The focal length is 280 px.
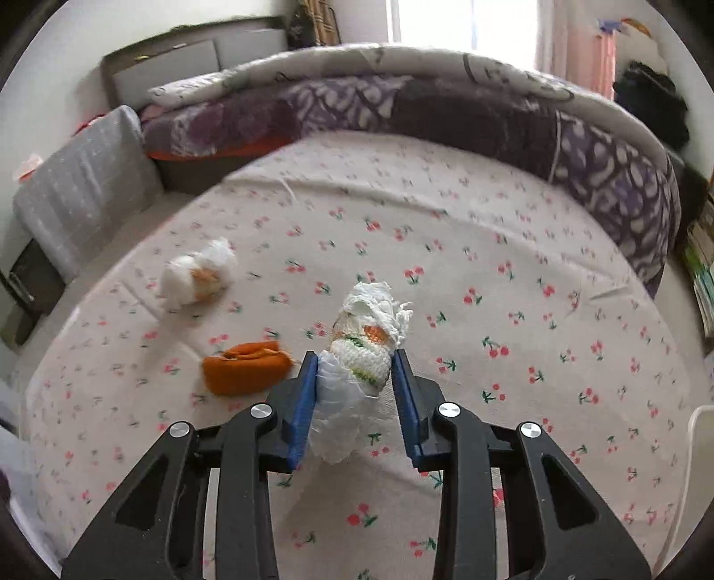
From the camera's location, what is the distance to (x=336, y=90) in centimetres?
41.1

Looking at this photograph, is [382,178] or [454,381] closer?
[454,381]

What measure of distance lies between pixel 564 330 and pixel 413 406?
0.15 meters

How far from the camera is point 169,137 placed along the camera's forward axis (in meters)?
0.70

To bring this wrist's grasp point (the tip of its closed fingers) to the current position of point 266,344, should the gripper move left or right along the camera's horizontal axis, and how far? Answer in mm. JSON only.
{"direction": "left", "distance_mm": 55}

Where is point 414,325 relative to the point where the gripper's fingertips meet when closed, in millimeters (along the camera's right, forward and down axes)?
(35, 40, -16)

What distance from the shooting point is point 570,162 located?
0.28 metres

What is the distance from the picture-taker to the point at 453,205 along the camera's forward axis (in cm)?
23.7

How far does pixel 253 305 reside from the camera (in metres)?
0.19

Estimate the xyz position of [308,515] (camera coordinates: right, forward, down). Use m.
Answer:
(-0.024, 0.101, 0.111)

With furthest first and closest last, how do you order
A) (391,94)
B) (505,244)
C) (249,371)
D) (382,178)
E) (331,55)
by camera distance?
(331,55)
(391,94)
(382,178)
(505,244)
(249,371)

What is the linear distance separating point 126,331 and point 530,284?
339 mm

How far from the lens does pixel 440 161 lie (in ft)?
1.00

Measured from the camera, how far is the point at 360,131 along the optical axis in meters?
0.42

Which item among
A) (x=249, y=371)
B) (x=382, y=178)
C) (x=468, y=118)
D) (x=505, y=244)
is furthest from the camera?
(x=468, y=118)

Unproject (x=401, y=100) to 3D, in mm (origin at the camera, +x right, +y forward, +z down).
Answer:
(72, 363, -311)

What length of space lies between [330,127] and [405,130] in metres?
0.14

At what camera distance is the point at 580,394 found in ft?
0.40

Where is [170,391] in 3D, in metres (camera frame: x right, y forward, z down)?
(-0.127, 0.146, 0.067)

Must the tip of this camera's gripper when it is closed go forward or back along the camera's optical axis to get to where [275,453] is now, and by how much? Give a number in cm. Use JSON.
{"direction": "back", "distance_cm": 6.6}

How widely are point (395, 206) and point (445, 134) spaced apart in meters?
0.22

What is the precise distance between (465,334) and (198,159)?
0.91 meters

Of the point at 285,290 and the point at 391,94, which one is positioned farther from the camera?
the point at 391,94

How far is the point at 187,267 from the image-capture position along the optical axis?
6.73 inches

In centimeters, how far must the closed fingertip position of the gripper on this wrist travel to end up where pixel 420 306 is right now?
6.8

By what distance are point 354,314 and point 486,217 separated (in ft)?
0.58

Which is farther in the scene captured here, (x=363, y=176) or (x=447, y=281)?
(x=363, y=176)
